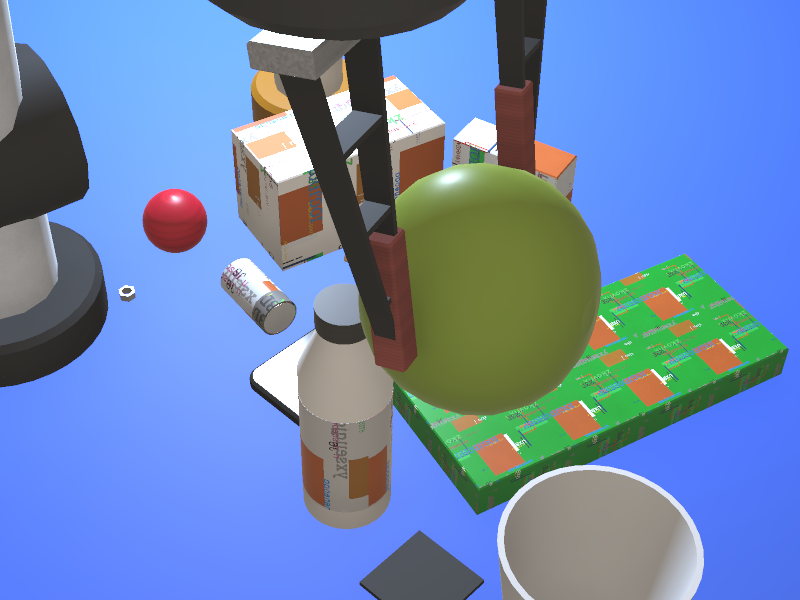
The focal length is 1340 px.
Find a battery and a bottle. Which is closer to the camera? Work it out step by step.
Battery: at (258, 296), depth ≈ 83.7 cm
Bottle: at (344, 416), depth ≈ 67.4 cm
Comparison: 67.4 < 83.7
Closer to the camera: bottle
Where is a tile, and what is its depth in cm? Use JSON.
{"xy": [421, 574], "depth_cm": 71.4}
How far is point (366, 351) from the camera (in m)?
0.662
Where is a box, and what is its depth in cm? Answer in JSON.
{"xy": [616, 389], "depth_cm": 78.6}
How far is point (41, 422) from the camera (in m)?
0.791
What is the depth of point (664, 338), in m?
0.818
